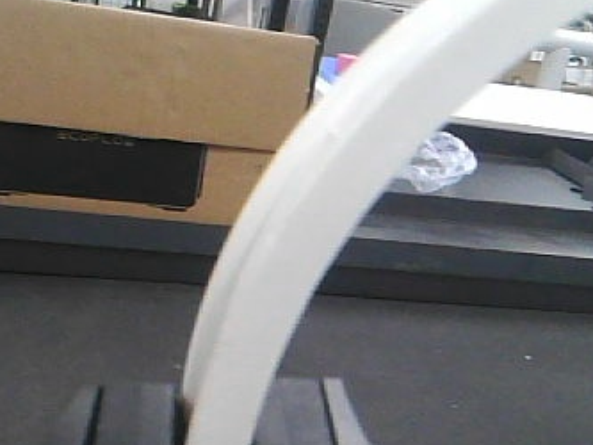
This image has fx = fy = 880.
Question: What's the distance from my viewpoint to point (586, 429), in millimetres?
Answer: 876 millimetres

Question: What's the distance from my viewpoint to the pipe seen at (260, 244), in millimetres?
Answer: 90 millimetres

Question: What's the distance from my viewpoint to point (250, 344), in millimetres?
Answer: 89 millimetres

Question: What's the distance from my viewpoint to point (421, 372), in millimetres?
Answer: 905 millimetres

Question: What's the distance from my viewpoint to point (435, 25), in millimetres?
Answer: 87 millimetres

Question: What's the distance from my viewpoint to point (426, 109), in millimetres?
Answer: 88 millimetres

